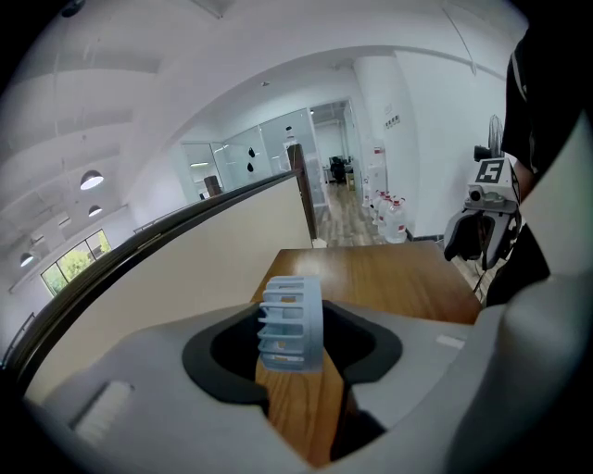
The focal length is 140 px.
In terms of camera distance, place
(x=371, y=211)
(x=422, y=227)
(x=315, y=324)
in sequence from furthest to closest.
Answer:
(x=371, y=211)
(x=422, y=227)
(x=315, y=324)

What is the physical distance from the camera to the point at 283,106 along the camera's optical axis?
8.630 ft

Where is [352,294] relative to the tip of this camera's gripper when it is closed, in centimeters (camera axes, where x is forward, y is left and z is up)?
(21.2, -14.2, -10.0)

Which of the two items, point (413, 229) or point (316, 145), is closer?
point (413, 229)

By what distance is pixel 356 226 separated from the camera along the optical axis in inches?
87.51

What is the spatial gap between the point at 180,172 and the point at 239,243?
10.655ft

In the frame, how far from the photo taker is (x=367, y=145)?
2161 millimetres

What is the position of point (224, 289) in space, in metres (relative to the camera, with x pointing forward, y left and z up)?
(0.298, 0.162, -0.130)

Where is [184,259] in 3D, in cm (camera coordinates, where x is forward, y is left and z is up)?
(21.9, 20.1, -4.7)

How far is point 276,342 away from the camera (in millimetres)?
69

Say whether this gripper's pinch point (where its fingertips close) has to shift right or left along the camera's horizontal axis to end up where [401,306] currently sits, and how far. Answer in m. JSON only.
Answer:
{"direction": "right", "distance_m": 0.238}

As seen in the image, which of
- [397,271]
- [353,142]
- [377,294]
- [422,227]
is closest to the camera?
[377,294]

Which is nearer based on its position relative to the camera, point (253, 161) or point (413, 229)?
point (413, 229)

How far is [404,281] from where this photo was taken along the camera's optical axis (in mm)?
304

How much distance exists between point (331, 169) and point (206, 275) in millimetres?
5871

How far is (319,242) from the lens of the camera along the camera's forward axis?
6.254 feet

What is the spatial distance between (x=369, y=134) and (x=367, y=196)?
134.3 centimetres

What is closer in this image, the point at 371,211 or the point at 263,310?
the point at 263,310

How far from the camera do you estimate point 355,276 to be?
37.2 cm

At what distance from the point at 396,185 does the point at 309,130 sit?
2.38 meters

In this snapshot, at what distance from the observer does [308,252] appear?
20.99 inches

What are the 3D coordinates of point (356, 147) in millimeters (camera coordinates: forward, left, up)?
(2939, -1541, 2138)

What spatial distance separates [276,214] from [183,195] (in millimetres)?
2975

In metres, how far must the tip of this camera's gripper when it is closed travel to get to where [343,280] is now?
0.30

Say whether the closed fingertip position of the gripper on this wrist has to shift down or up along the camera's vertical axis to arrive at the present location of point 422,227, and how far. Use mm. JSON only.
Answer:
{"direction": "up", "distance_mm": 138}

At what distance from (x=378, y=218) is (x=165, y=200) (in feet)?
13.11

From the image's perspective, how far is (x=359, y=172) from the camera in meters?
3.10
